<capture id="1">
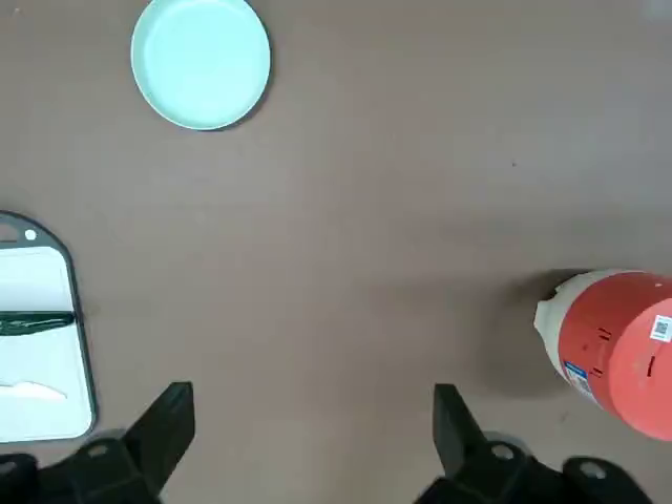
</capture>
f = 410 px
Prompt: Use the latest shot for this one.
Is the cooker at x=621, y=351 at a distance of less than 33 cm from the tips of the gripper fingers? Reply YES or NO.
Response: NO

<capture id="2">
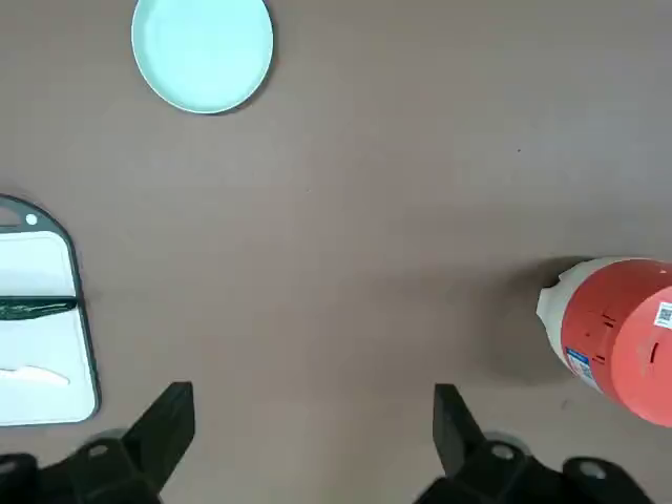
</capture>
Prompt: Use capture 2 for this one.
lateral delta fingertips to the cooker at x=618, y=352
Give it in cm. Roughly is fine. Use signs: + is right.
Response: 30

